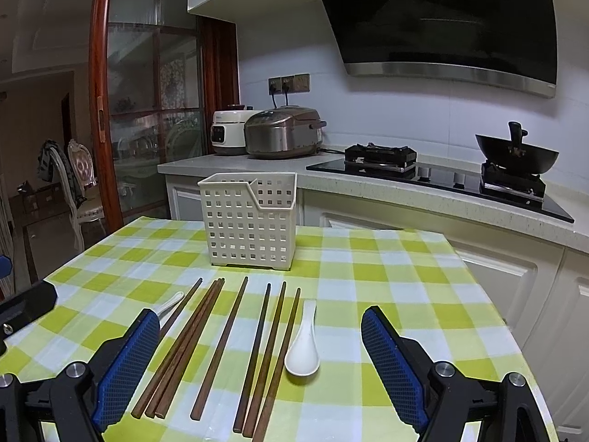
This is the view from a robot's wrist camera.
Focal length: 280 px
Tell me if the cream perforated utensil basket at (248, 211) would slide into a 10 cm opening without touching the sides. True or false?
False.
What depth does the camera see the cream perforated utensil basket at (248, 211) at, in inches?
The cream perforated utensil basket at (248, 211) sits about 17.1 in away.
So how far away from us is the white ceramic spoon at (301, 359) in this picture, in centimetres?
About 25.3 cm from the camera.
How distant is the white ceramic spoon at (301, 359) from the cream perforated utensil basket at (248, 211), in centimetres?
The distance is about 24.7 cm.
